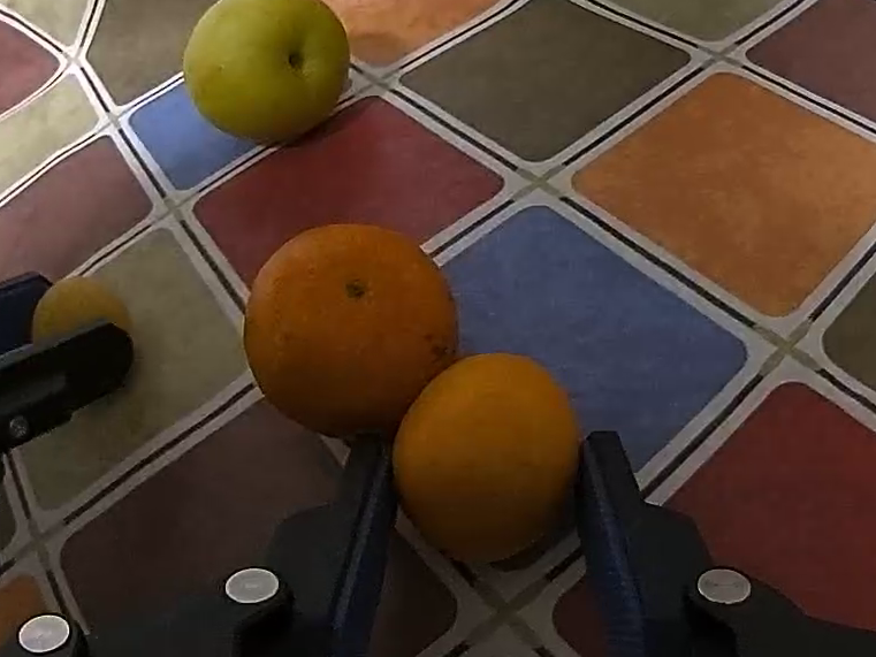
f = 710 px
Seen from the camera, which direction should I sweep my arm to get from the orange at 485,453 over to the green apple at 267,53: right or left?
Answer:
left
If the arm must approach the green apple from the side without crossing over the orange at 485,453 in the image, should it come from the left or right?
Answer:
left
Subtracting the camera distance of the orange at 485,453 from that of the green apple, is the result positive or negative?
Answer:
positive
